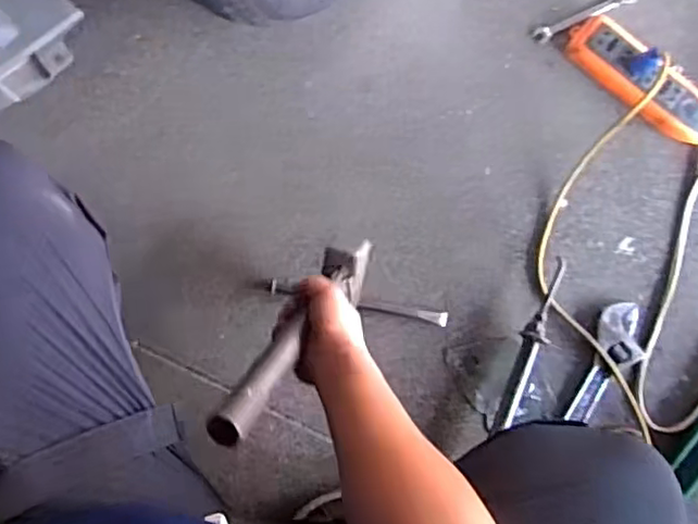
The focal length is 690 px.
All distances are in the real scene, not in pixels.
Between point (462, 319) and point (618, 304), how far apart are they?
20.1cm

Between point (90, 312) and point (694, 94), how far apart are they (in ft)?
2.605

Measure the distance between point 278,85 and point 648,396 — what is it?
25.10 inches

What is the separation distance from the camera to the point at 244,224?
0.921 metres

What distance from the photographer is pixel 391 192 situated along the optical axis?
934 mm

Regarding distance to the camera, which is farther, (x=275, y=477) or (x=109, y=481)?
(x=275, y=477)

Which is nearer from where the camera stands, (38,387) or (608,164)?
(38,387)

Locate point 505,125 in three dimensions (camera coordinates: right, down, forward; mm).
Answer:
(212, -185, 943)

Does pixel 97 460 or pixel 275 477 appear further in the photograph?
pixel 275 477

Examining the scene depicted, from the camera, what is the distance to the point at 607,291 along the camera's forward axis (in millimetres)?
915

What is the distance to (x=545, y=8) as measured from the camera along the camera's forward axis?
96.9cm

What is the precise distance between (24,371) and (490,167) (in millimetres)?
639

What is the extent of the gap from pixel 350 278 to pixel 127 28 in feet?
1.552

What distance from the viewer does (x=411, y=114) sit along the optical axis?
0.934 meters

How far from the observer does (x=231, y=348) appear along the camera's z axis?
2.971ft

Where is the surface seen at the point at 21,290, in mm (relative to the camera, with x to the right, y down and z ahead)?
(-249, 22, 529)

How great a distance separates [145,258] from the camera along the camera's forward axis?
0.916 meters

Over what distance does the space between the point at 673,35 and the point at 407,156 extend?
424 mm

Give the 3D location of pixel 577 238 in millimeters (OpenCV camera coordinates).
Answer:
(308, -31, 936)

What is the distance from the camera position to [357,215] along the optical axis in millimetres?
935

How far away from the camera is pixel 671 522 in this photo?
598mm
